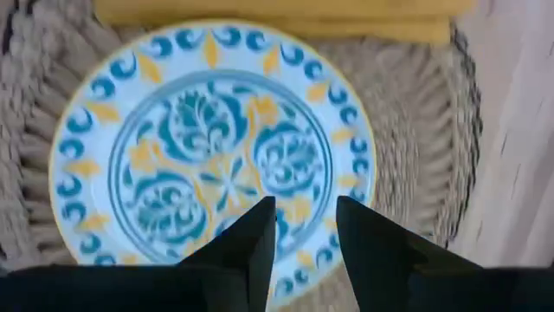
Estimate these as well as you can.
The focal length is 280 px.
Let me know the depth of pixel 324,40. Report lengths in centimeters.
I'd say 18.9 centimeters.
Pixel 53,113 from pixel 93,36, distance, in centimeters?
It comes to 5.2 centimeters.
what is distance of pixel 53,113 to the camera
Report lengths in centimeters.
Maybe 16.7 centimeters.
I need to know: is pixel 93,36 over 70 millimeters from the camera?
yes
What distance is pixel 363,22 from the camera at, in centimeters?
Approximately 19.2 centimeters.
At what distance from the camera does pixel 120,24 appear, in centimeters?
Around 16.1 centimeters.
